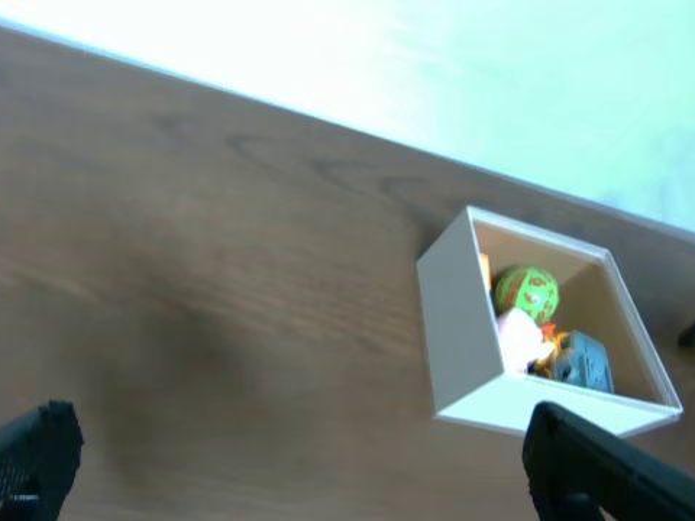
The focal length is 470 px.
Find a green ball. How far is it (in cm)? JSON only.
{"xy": [527, 287], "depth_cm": 50.3}
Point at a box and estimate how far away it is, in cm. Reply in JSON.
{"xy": [485, 397], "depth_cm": 40.1}
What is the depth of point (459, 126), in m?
0.66
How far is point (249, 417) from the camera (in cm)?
38.5
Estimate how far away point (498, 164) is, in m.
0.71
